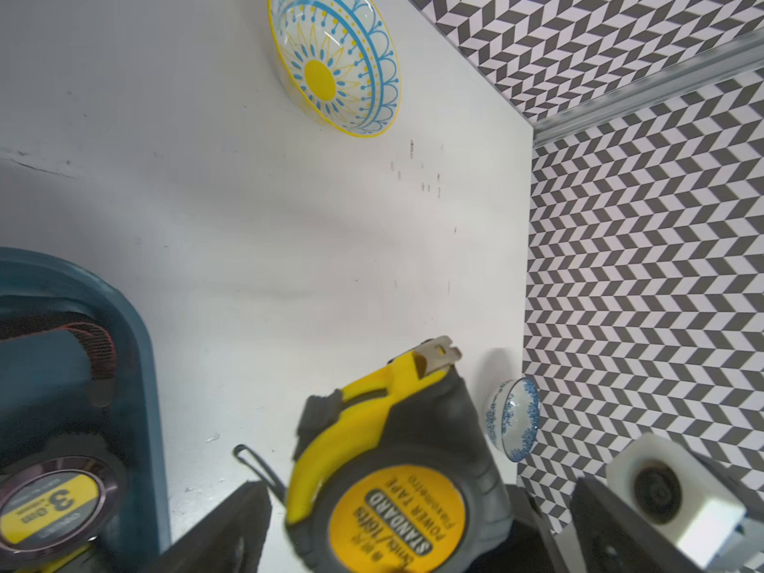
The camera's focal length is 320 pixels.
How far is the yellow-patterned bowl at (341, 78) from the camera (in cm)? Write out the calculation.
True size ≈ 11.0 cm
Edges: (284, 68), (398, 68)
Size in the image = 398 − 284 = 114 px
Depth = focal length × true size ÷ size in the image = 320 × 11.0 ÷ 114 = 30.9 cm
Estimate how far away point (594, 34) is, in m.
0.466
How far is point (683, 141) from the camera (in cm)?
53.0
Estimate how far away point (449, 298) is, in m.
0.489
